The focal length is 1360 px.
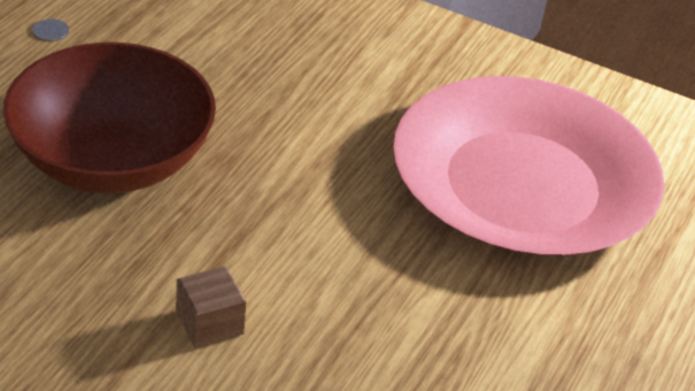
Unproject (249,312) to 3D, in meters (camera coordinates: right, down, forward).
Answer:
(-0.057, 0.068, 0.788)

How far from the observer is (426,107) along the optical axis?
2.998 ft

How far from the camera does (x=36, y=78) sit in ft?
2.860

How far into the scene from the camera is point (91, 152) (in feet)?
2.860

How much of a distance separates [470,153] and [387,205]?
0.077 metres

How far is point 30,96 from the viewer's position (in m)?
0.868

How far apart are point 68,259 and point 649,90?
44.0 cm

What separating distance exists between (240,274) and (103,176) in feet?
0.328

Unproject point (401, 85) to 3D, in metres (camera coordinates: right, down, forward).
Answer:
(0.038, -0.078, 0.963)

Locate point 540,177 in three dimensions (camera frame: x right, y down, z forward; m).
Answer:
(0.127, -0.012, 0.897)

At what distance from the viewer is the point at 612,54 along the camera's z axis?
103.91 inches

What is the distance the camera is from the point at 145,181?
32.12 inches

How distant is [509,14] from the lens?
239.0 cm

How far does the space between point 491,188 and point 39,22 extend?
350mm

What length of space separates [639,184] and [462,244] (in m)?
0.127

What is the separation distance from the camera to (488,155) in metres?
0.909

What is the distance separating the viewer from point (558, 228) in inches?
33.96
